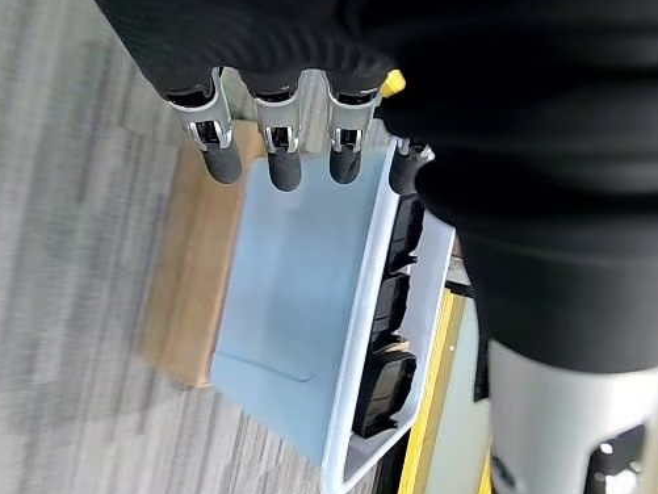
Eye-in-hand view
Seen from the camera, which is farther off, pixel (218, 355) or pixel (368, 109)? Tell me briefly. Pixel (218, 355) sits farther back.
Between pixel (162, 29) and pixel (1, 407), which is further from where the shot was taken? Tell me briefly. Pixel (1, 407) is deeper.
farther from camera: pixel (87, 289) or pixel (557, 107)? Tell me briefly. Pixel (87, 289), by depth.
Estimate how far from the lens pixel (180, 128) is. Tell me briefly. About 25.7 in.
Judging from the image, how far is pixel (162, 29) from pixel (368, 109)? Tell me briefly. ~3.1 in
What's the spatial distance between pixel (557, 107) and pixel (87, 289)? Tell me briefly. 25.4 in or so.
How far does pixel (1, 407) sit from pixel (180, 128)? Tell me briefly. About 18.3 in, straight-line.
